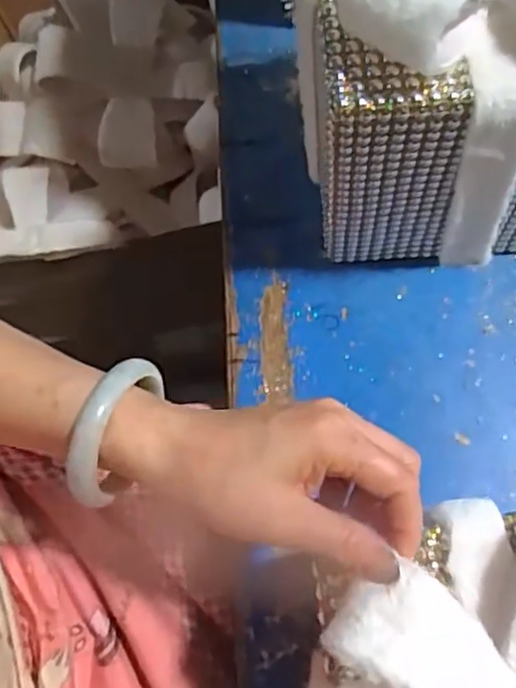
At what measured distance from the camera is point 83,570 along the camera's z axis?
45.2 centimetres

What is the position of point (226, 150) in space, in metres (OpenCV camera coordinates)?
(-0.027, -0.178, 0.591)

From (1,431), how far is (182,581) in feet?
0.64

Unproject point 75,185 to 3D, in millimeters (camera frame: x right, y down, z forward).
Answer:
(-301, -269, 1128)

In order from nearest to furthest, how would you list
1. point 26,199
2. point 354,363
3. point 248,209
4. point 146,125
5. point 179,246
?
1. point 354,363
2. point 248,209
3. point 179,246
4. point 146,125
5. point 26,199

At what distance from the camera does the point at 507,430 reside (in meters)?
0.48

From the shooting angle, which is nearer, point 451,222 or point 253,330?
point 451,222

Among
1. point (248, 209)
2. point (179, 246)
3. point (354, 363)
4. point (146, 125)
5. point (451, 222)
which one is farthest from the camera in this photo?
point (146, 125)

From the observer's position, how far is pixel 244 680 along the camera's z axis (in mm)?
454

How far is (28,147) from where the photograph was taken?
1024 millimetres

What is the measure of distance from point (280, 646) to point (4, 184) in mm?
898

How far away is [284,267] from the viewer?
1.810ft

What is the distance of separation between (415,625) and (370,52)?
0.992ft

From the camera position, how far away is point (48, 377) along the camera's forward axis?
1.063ft

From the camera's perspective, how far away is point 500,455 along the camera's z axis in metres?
0.48

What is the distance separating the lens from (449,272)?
0.53 meters

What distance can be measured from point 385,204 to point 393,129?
0.295 feet

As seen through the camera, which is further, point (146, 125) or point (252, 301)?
point (146, 125)

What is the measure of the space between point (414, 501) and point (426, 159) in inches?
8.75

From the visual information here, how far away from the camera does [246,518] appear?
0.29 m

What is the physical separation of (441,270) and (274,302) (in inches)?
5.69

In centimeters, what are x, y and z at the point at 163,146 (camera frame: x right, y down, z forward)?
(-15.3, -33.1, 109.2)

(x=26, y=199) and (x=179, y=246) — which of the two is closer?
(x=179, y=246)
